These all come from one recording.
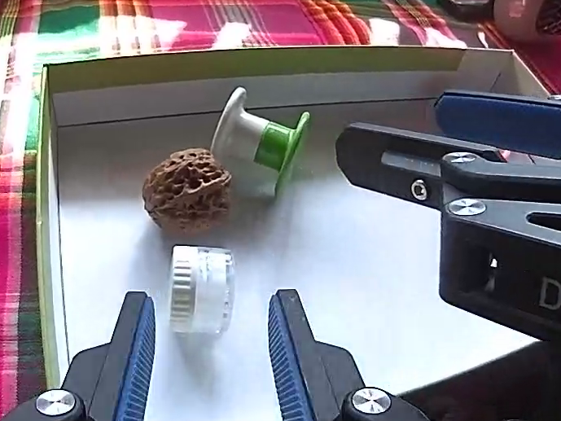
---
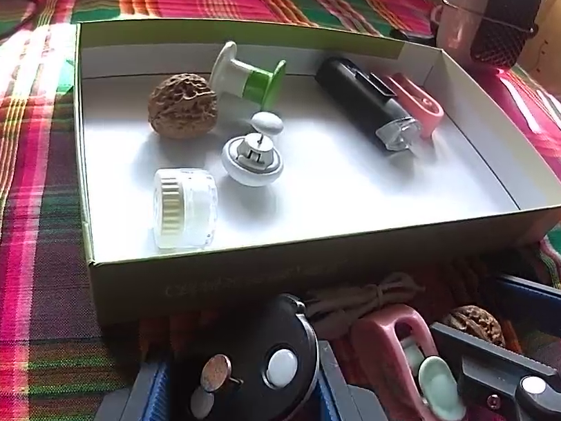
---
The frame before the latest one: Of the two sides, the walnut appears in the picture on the left.
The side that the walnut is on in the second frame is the left.
